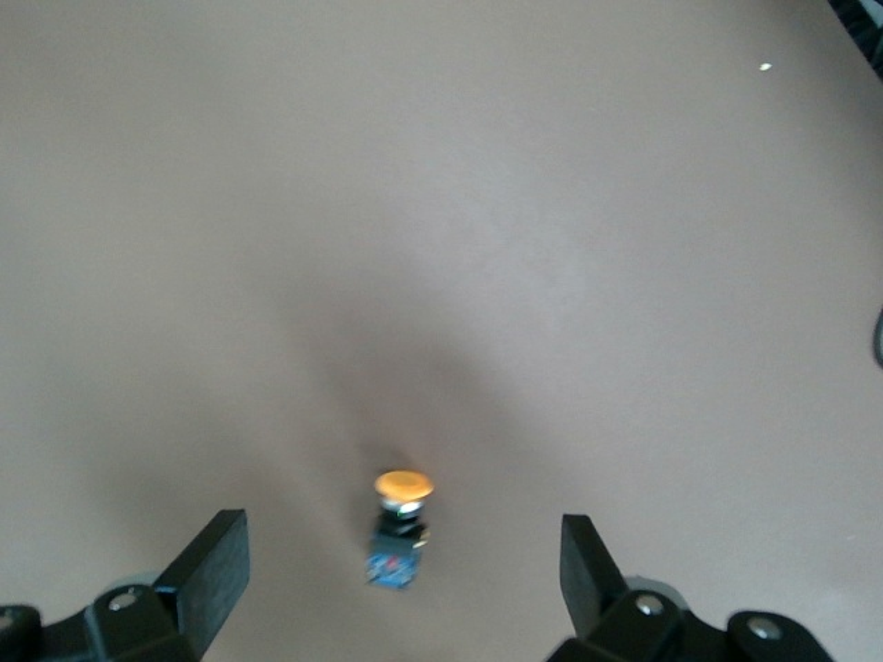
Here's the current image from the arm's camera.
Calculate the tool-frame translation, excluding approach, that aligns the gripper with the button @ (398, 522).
Left: 21 mm; down: 104 mm.
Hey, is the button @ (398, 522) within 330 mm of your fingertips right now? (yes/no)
Yes.
